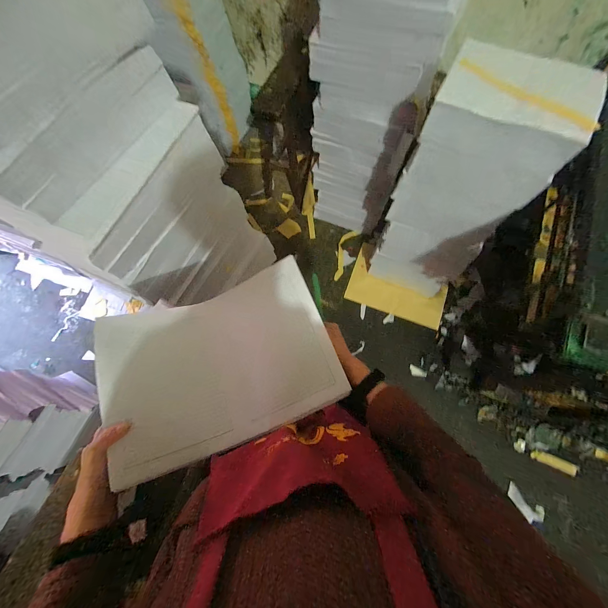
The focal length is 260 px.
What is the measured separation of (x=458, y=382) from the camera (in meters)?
1.35

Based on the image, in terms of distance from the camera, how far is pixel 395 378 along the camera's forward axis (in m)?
1.43

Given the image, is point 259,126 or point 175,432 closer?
point 175,432

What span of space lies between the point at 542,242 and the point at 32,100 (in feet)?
4.37

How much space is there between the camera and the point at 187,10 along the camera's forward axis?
126.0cm

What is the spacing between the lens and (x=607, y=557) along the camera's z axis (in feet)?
3.70

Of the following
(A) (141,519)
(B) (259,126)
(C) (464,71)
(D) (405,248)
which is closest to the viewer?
(A) (141,519)

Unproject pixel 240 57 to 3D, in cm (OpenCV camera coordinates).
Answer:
(-40.3, -155.6, 164.8)

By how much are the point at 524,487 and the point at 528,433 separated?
0.882 ft

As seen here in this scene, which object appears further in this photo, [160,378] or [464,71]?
[464,71]

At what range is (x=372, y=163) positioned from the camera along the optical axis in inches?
47.06

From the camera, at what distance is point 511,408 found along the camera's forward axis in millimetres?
1272

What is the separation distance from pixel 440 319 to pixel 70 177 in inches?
62.52

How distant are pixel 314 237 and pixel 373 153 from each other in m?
0.60

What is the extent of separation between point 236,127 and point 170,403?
6.555 ft

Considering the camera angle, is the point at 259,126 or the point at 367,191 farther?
the point at 259,126

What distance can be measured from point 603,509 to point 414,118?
193.6 centimetres

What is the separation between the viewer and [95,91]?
0.43 metres

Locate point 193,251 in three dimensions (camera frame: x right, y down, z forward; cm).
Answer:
(-30.4, -14.3, 71.5)

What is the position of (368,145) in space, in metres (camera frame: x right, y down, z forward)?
(0.278, -0.685, 1.131)

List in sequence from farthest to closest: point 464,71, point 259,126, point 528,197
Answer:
point 259,126, point 528,197, point 464,71

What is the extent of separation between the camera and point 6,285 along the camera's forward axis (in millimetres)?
1670

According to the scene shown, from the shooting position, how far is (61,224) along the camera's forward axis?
0.49m
